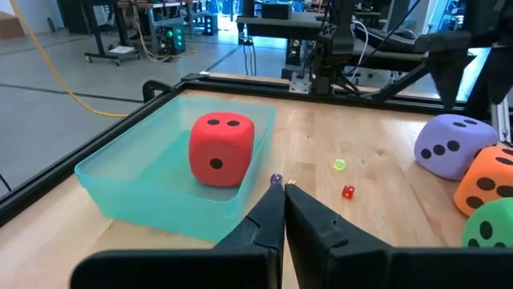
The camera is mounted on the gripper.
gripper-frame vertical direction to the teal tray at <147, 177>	down
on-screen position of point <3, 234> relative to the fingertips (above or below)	below
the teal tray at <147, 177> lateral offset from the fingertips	17 cm left
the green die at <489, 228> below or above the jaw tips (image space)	below
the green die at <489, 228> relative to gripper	21 cm right, 10 cm down, 11 cm forward
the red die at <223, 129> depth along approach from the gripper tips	22 cm
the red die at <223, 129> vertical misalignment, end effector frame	4 cm down
